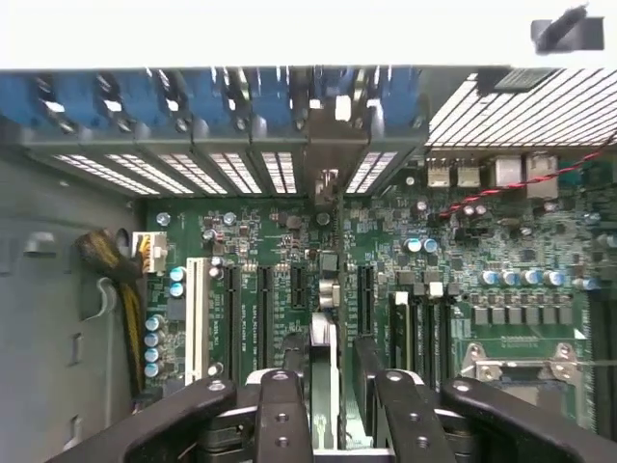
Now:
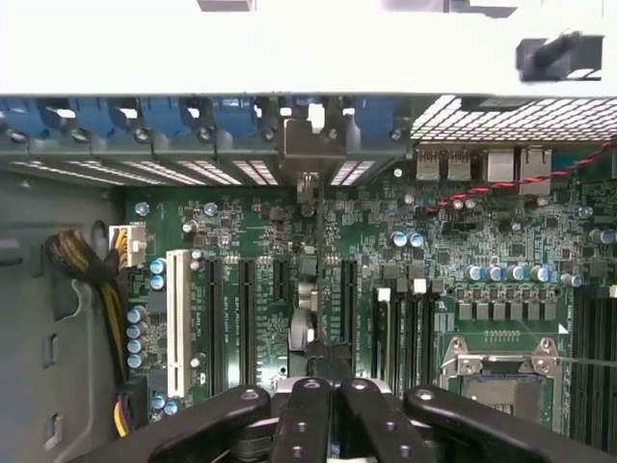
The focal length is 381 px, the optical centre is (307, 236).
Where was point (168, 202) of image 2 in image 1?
[188, 212]
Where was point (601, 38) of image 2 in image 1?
[601, 19]
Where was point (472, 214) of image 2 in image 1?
[483, 221]
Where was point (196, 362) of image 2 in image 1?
[213, 370]
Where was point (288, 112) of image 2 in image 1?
[317, 104]
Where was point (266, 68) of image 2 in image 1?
[311, 43]
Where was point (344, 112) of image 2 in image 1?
[368, 104]
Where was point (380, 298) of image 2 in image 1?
[397, 302]
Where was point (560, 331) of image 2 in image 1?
[577, 336]
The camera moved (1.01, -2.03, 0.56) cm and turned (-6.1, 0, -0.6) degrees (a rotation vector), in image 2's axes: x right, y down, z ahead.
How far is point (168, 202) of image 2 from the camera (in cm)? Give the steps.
In image 1: (188, 212)
Lens distortion: small
With the camera's turn undone = (188, 212) rotated by (6.1, 0, 0.6) degrees = (187, 170)
Disparity in y = 170 − 202 = -32 px
Pixels from centre = 170 − 236 = -66 px
Depth = (focal length × move down − pixels from centre × move ahead) ÷ disparity = (381 × (-2.03) − (-66) × 0.56) ÷ (-32) = (-773.43 − (-36.96)) ÷ (-32) = -736.47 ÷ (-32) = 23.0 cm
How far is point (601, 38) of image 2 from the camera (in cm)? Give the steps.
In image 1: (601, 19)
Lens distortion: small
With the camera's turn undone = (601, 19) rotated by (6.1, 0, 0.6) degrees = (624, -35)
Disparity in y = -35 − 38 = -73 px
Pixels from centre = -35 − 236 = -271 px
Depth = (focal length × move down − pixels from centre × move ahead) ÷ disparity = (381 × (-2.03) − (-271) × 0.56) ÷ (-73) = (-773.43 − (-151.76)) ÷ (-73) = -621.67 ÷ (-73) = 8.5 cm
